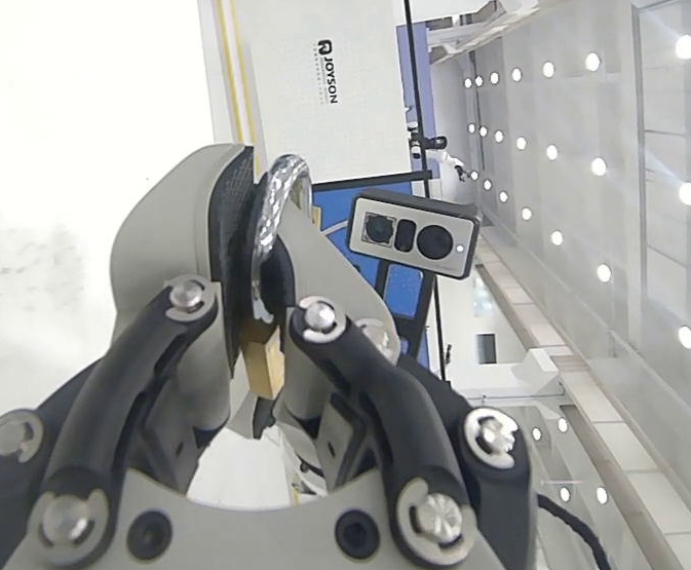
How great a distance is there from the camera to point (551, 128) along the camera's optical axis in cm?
723.7

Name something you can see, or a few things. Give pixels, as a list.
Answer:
- silver shackle (278, 194)

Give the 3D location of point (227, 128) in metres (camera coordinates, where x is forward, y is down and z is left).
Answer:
(2.905, -0.965, 0.727)

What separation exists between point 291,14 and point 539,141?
5.631 metres

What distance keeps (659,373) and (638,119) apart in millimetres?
3104

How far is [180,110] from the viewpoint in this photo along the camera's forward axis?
0.522 meters

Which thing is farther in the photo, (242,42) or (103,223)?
(242,42)

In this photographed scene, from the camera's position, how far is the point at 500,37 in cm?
735.0

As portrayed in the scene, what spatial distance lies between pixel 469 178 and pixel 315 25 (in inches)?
227.23

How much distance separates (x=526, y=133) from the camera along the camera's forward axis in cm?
775.4

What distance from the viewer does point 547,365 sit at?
24.805 feet

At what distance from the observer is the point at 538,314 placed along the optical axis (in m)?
8.039

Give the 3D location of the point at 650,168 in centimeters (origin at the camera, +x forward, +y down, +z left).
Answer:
(600.9, -134.9, -353.5)

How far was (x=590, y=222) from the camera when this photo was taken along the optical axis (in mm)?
7063

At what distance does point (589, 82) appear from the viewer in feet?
20.923

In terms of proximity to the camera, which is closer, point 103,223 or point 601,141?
point 103,223

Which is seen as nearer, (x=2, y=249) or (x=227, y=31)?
(x=2, y=249)

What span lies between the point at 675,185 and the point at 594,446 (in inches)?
132.93
